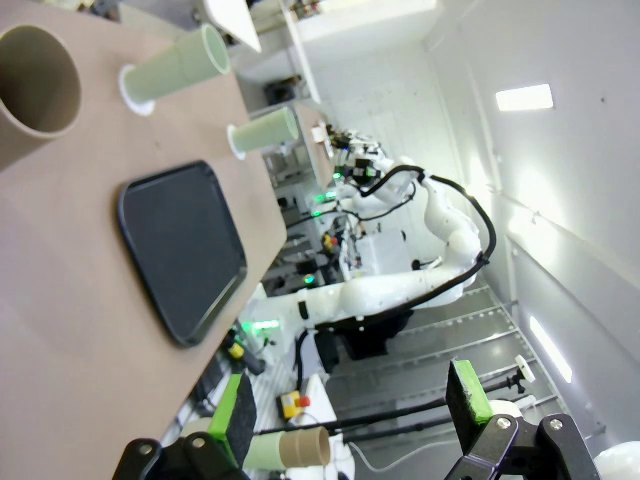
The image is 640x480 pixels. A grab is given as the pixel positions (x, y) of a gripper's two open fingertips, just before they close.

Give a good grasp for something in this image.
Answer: [[136, 289], [151, 275]]

